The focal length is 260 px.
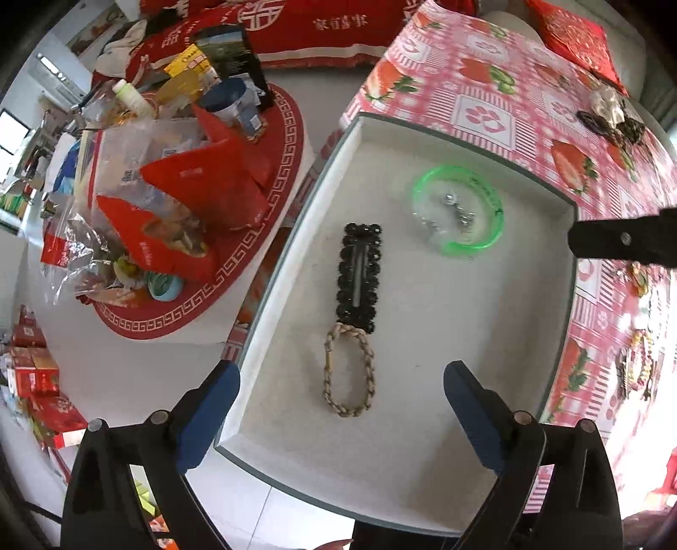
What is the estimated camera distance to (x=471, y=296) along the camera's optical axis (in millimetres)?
179

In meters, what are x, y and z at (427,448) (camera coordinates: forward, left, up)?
(0.163, -0.065, -0.120)

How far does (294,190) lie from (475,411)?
45.5cm

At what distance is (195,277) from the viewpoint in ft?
1.28

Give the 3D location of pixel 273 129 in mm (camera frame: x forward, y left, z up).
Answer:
(488, 151, 354)

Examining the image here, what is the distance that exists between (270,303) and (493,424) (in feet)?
0.49

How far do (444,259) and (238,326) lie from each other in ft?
0.54

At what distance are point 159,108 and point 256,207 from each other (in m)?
0.38

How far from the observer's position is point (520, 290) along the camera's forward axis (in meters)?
0.17

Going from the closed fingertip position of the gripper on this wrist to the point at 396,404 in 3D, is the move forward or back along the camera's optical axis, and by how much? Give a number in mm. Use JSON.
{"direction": "forward", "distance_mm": 41}

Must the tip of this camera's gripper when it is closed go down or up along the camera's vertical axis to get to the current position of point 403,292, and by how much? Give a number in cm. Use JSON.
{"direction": "up", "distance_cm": 3.2}

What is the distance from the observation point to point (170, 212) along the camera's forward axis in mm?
387

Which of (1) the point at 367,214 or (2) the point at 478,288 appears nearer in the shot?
(2) the point at 478,288

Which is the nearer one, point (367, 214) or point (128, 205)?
point (367, 214)

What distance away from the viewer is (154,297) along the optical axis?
1.366ft

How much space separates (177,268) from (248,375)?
10.12 inches

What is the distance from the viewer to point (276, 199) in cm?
44.8

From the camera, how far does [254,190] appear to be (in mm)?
369

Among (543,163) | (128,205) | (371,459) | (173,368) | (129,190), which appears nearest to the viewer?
(371,459)

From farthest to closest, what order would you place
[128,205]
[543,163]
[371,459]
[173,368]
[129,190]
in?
[173,368]
[129,190]
[128,205]
[543,163]
[371,459]

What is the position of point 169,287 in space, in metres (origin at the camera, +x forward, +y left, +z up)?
(0.411, 0.320, 0.003)

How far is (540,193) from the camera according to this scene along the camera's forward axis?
0.552 feet

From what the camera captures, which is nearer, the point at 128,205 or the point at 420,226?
the point at 420,226

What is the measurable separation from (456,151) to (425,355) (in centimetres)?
16.6

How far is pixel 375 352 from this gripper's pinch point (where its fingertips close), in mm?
57

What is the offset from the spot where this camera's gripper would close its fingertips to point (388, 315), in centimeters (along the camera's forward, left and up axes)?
(5.3, -3.4, 1.6)

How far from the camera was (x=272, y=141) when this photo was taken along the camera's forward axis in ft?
1.57
